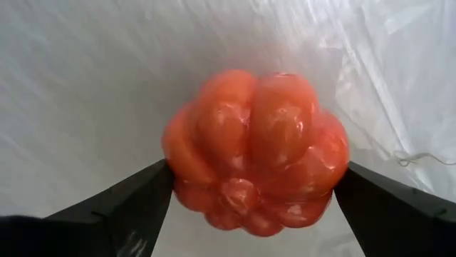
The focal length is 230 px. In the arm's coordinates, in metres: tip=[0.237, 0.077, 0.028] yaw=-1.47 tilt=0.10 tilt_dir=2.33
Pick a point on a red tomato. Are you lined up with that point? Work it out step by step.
Red tomato: at (255, 145)
Spot straight below the gripper: (252, 169)
Error right in the image ≈ -0.001 m
Error up in the image ≈ 0.022 m
Image right, in the arm's axes = (cos(yaw), sin(yaw)) = (cos(-1.47), sin(-1.47)) = (0.101, -0.995)
Image up, in the arm's axes = (-sin(yaw), cos(yaw)) = (0.995, 0.101)
Move = error right * image right + error up * image up = -0.001 * (0.101, -0.995) + 0.022 * (0.995, 0.101) = (0.022, 0.003) m
Goal = tip + move = (0.237, 0.077) + (0.022, 0.003) = (0.259, 0.080) m
Length of the move = sqrt(0.022^2 + 0.003^2) = 0.022 m
Lined up (within 0.02 m)? 0.022 >= 0.02, so no
